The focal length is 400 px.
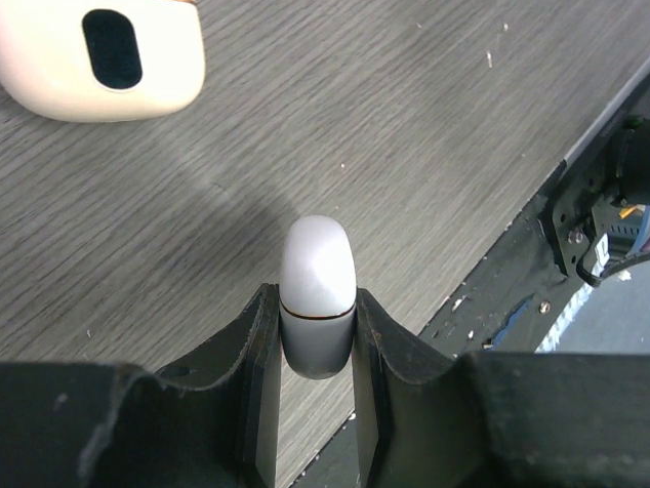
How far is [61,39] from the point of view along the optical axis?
9.7 centimetres

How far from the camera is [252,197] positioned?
0.16m

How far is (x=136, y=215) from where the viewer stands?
0.13 m

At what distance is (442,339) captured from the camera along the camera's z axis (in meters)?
0.24

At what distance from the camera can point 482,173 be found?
0.23 metres

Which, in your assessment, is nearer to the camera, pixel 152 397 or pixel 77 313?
pixel 152 397

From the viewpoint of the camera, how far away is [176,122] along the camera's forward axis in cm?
13.6

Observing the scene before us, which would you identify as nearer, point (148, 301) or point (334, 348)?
point (334, 348)

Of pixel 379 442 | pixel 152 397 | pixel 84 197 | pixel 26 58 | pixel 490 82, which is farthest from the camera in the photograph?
pixel 490 82

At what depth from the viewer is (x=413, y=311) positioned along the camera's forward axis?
0.22 meters

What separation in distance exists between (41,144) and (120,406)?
114 mm

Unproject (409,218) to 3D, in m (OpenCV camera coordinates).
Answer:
(0.043, -0.013, 0.204)

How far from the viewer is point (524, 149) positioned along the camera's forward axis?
24.8cm

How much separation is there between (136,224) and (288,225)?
58 mm

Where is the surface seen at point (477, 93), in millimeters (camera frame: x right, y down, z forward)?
(82, -81, 215)

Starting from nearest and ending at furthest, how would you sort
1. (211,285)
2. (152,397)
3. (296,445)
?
(152,397) < (211,285) < (296,445)

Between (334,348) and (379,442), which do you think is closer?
(379,442)

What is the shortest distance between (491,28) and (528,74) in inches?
1.69

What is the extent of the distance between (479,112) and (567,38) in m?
0.10

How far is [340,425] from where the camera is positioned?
205 millimetres

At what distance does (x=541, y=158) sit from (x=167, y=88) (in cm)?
23.7

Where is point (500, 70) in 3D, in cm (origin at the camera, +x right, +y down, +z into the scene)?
(9.8, -9.6, 22.2)

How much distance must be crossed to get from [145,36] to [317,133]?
0.08 meters
